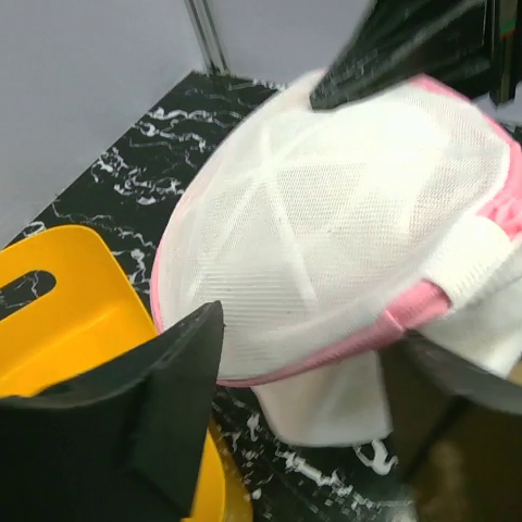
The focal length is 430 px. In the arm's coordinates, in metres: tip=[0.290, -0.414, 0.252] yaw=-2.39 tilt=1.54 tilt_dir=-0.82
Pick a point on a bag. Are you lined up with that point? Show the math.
Bag: at (358, 206)
Spot straight below the gripper: (299, 319)
Gap right in the picture ≈ 0.024 m
Gap up in the picture ≈ 0.028 m
Picture right, in the arm's axes = (cos(yaw), sin(yaw)) = (cos(-2.39), sin(-2.39)) = (-0.731, -0.683)
Picture up, in the arm's axes = (-sin(yaw), cos(yaw)) = (0.683, -0.731)
Move = gap right · picture right + gap up · picture up = 0.024 · (-0.731, -0.683) + 0.028 · (0.683, -0.731) = (0.002, -0.037) m
New position = tip + move = (0.290, -0.414) + (0.002, -0.037) = (0.292, -0.451) m
Distance to move = √(0.002² + (-0.037)²) = 0.037 m
Lined up (within 0.02 m)? 0.037 ≥ 0.02, so no
